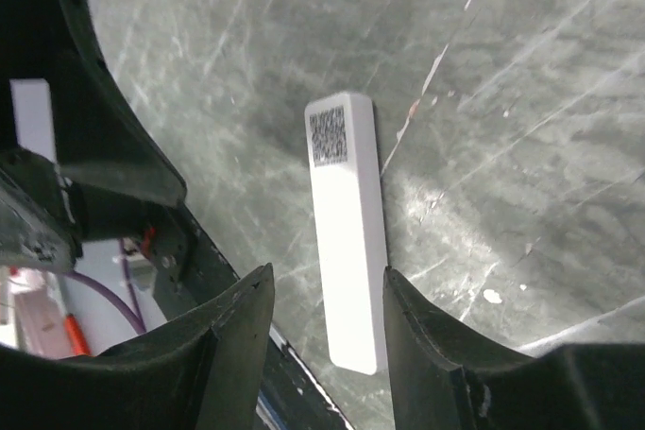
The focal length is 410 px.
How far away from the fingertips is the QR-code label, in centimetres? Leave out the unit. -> 9.9
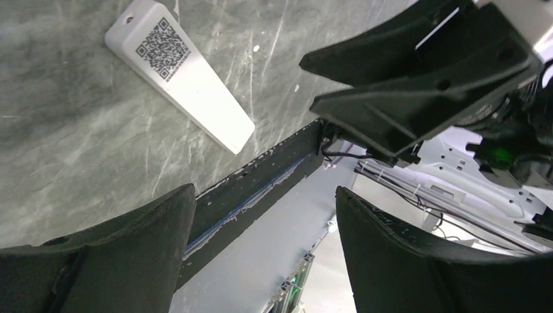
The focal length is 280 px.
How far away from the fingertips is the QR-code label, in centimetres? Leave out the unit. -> 10.0
